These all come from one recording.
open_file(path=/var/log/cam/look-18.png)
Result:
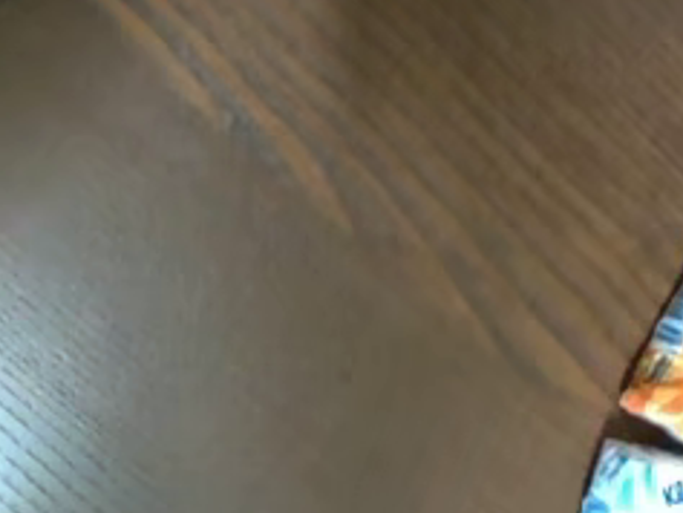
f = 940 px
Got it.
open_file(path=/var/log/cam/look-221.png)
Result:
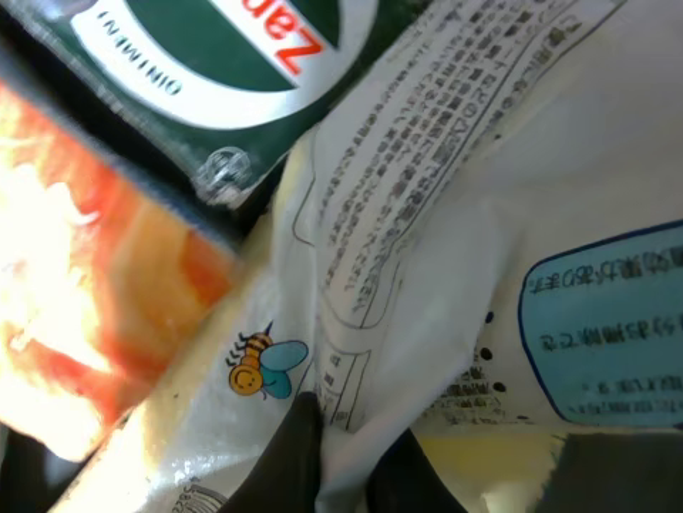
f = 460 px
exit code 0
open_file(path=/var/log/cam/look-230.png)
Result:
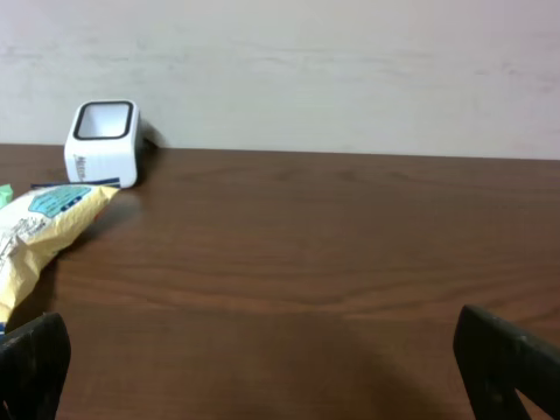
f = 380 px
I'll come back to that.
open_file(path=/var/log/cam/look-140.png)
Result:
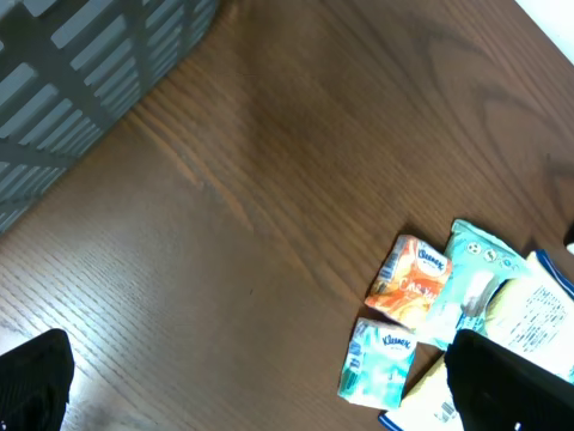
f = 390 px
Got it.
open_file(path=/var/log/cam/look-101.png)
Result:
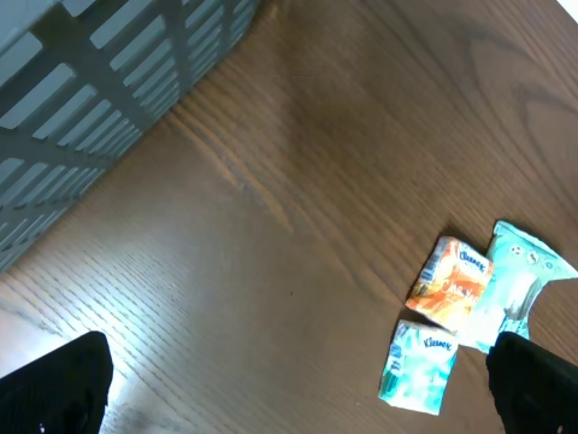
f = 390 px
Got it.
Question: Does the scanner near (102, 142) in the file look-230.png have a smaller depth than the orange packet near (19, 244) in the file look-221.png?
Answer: no

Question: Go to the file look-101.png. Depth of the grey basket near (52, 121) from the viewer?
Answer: about 14.2 cm

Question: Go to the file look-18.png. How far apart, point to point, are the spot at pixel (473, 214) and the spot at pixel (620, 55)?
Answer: about 8.6 cm

